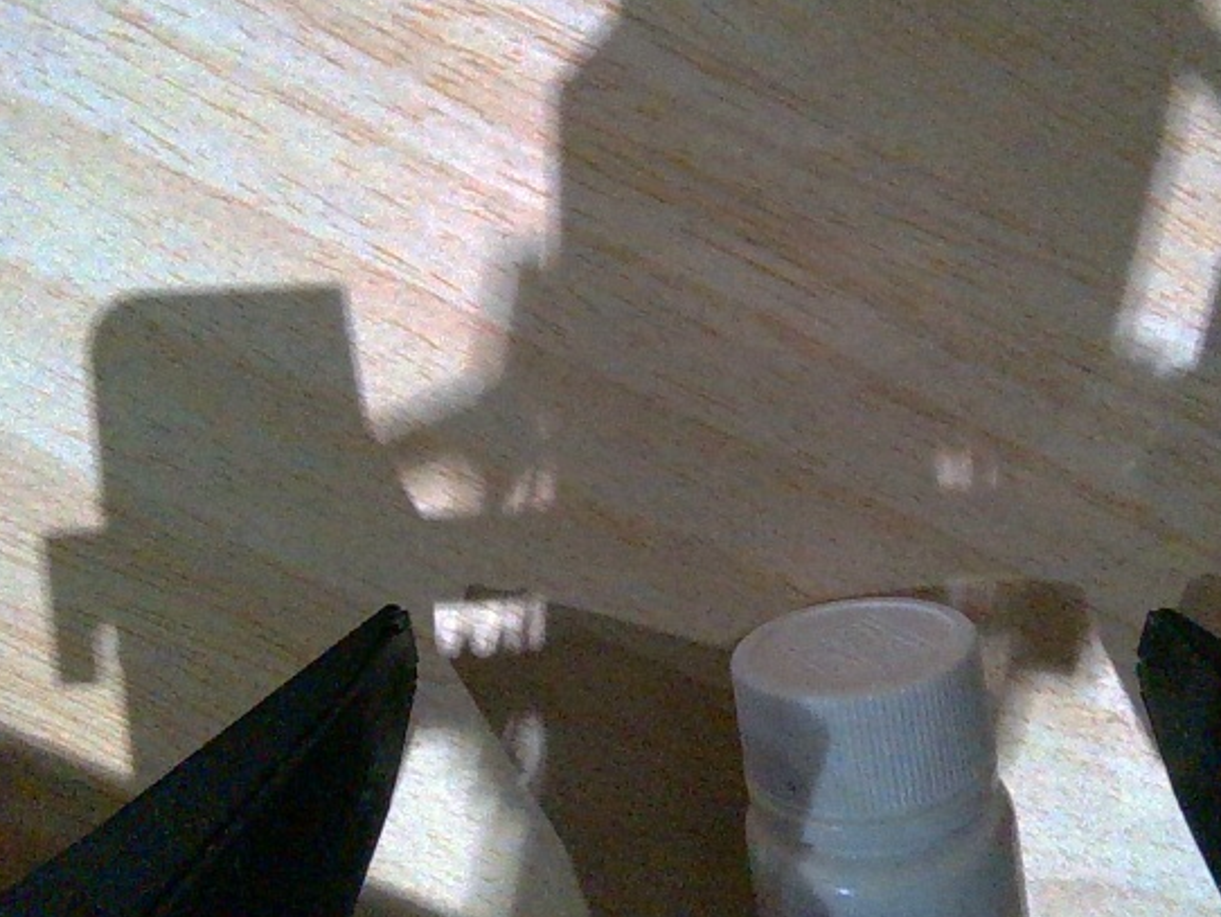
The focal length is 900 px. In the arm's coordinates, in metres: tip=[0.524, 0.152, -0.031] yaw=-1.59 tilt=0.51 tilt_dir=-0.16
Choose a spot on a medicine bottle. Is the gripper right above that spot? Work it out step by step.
Medicine bottle: at (861, 710)
Going straight down, the gripper lands at: (768, 637)
Error right in the picture ≈ 0.008 m
Error up in the picture ≈ -0.006 m
Picture right, in the arm's axes = (cos(yaw), sin(yaw)) = (cos(-1.59), sin(-1.59)) = (-0.019, -1.000)
Picture up, in the arm's axes = (-sin(yaw), cos(yaw)) = (1.000, -0.019)
Move = error right × picture right + error up × picture up = 0.008 × (-0.019, -1.000) + (-0.006) × (1.000, -0.019) = (-0.006, -0.008) m
Target = tip + move = (0.524, 0.152) + (-0.006, -0.008) = (0.518, 0.144) m
Length of the move = √((-0.006)² + (-0.008)²) = 0.010 m
Lined up (within 0.02 m)? 0.010 < 0.02, so yes
